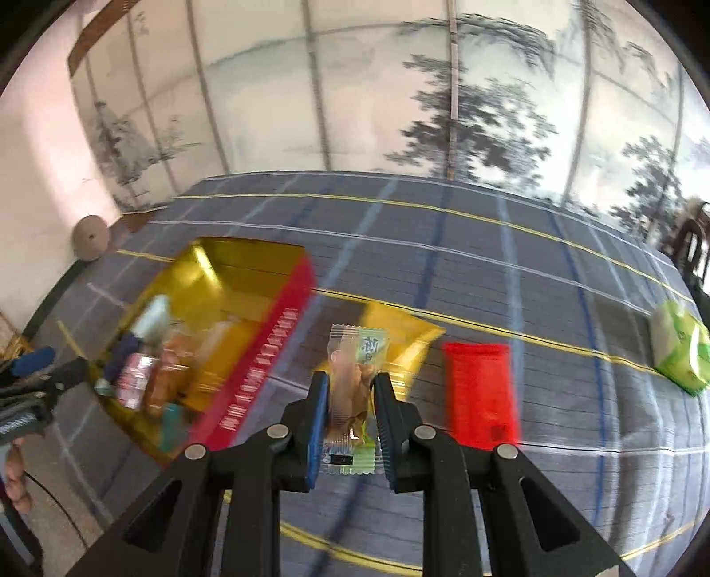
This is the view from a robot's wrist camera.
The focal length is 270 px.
depth of the spot at [330, 115]
In cm, please. Number only. 83.2
Say the depth of the spot at [269, 203]. In cm, please. Number only. 45.8
How much further away from here is the spot at [577, 278] than the spot at [186, 329]? In cm, please. Number only. 5.8
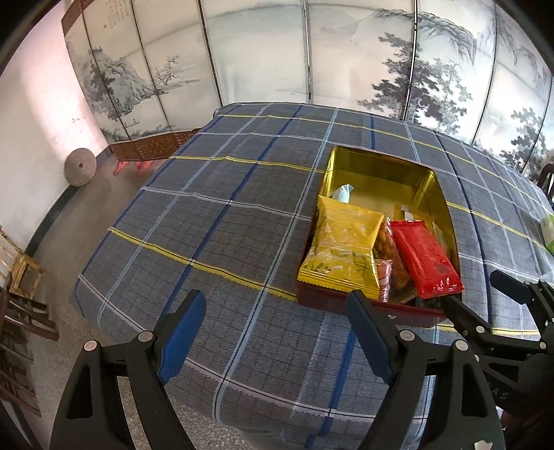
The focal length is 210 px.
depth of the spot at [319, 404]
In cm, please. Number only. 14.7
Say the depth of the spot at [325, 198]. In cm, please. Number only. 21.4
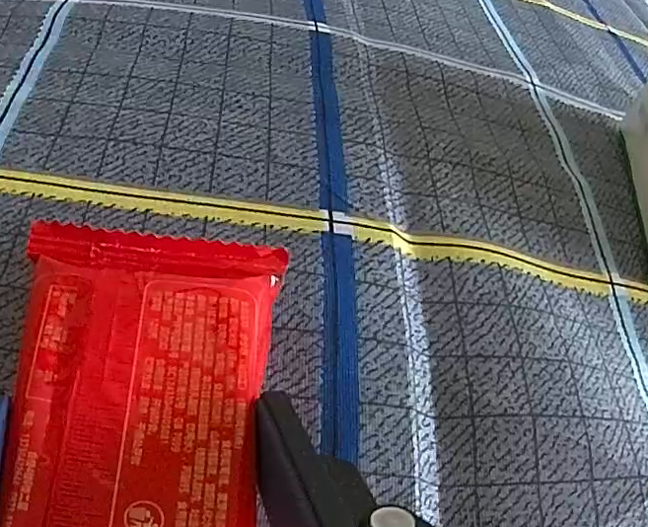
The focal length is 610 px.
depth of the spot at [133, 59]
In cm, please. Number only. 20.0
Say the depth of the spot at [189, 476]. In cm, please. Number only. 10.2
